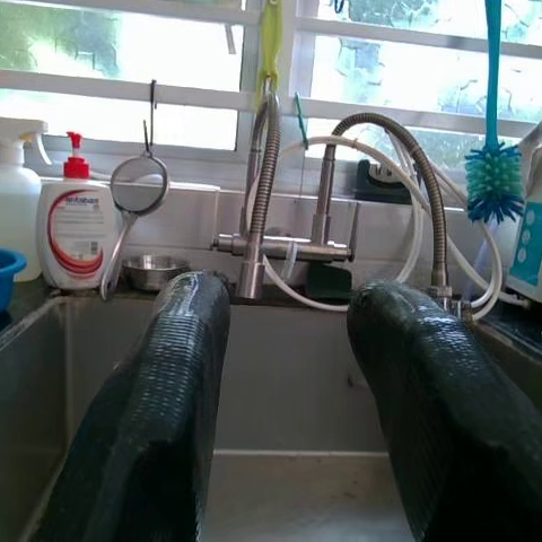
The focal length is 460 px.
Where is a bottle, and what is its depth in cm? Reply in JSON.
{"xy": [78, 219], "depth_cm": 54.1}
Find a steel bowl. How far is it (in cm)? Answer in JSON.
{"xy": [148, 271], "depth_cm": 56.1}
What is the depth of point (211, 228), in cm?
62.0
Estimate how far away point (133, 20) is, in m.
0.63
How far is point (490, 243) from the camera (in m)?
0.52
